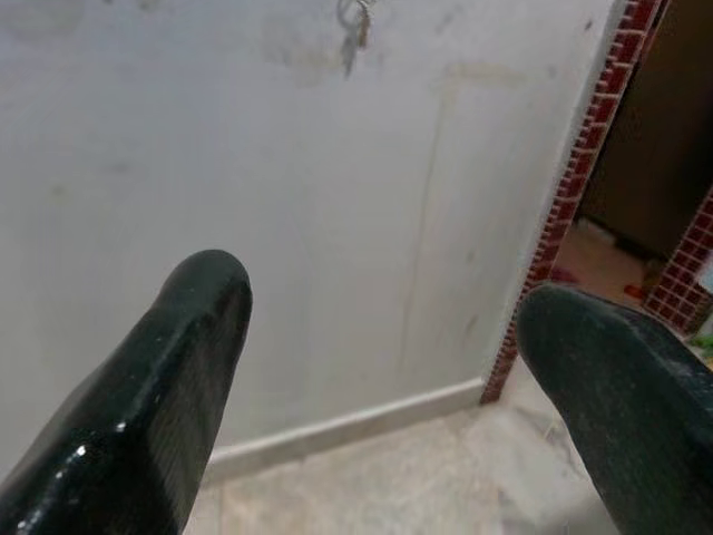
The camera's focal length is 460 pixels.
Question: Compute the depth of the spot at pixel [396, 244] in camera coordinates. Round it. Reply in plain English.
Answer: Maybe 82 centimetres.

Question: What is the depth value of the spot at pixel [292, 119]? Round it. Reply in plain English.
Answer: Around 63 centimetres.

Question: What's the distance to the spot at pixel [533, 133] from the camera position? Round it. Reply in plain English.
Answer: Roughly 83 centimetres from the viewpoint.

